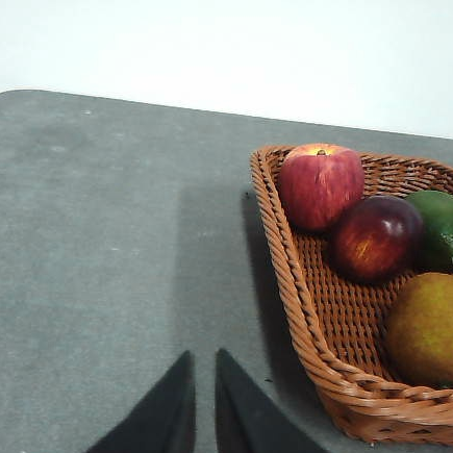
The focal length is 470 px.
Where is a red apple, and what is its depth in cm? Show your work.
Pixel: (320, 184)
Opposite edges: (321, 144), (321, 229)
Size in pixels = 229 - 144 = 85 px
True size ≈ 6.9 cm
Depth = focal length * true size / size in pixels = 470 * 6.9 / 85 = 38.2 cm
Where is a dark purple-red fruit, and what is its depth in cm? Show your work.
Pixel: (375, 235)
Opposite edges: (375, 196), (375, 282)
Size in pixels = 282 - 196 = 86 px
True size ≈ 6.1 cm
Depth = focal length * true size / size in pixels = 470 * 6.1 / 86 = 33.3 cm
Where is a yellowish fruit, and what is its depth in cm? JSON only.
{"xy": [445, 328], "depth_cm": 25.0}
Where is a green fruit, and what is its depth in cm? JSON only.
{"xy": [445, 228], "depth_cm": 34.3}
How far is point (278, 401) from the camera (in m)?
0.259
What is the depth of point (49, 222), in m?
0.386
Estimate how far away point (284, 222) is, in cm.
30.8
